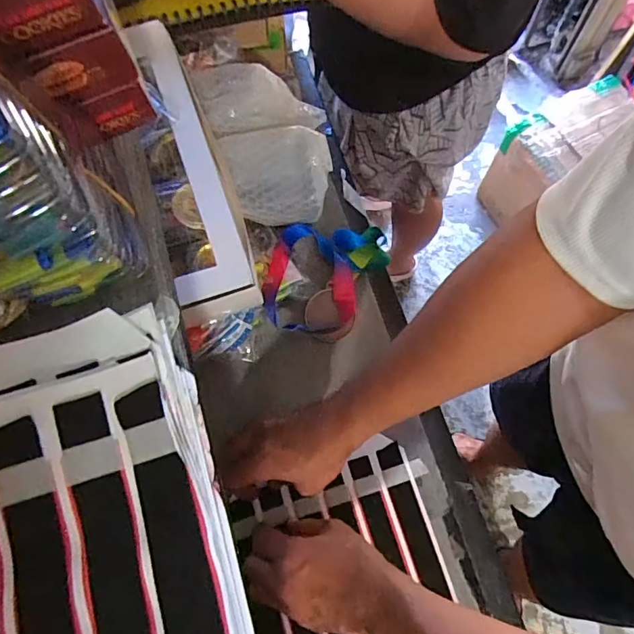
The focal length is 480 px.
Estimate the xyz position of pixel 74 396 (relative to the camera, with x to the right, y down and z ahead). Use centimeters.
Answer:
(-13.0, 4.3, 26.4)

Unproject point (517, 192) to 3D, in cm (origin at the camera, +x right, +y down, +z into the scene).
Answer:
(55.0, -34.0, 129.6)

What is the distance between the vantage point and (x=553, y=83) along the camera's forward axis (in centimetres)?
161.4

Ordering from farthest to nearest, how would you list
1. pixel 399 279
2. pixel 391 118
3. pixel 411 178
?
pixel 399 279 > pixel 411 178 > pixel 391 118

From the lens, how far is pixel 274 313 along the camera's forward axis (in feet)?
1.880

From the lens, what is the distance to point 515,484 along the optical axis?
1.276 meters

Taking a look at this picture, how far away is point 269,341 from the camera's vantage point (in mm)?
600

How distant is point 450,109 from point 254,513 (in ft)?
2.000

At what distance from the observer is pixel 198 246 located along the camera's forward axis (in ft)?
1.490

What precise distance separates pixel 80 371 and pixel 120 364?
23 millimetres

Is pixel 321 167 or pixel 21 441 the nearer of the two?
pixel 21 441

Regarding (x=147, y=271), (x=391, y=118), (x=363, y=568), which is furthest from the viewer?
(x=391, y=118)

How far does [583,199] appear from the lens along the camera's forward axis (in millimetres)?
263

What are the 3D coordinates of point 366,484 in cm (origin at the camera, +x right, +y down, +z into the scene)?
(5.6, 18.9, 54.2)

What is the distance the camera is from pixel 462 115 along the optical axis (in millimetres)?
712

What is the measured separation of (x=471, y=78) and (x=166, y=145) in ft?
1.511

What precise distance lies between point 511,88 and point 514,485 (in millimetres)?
1286

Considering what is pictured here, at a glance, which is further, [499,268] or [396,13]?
[396,13]

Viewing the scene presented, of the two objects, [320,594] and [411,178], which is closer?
[320,594]

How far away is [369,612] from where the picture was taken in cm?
40.0

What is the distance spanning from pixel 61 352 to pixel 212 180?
0.818 ft

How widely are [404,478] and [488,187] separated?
43.96 inches

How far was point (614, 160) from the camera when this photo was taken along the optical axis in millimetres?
247
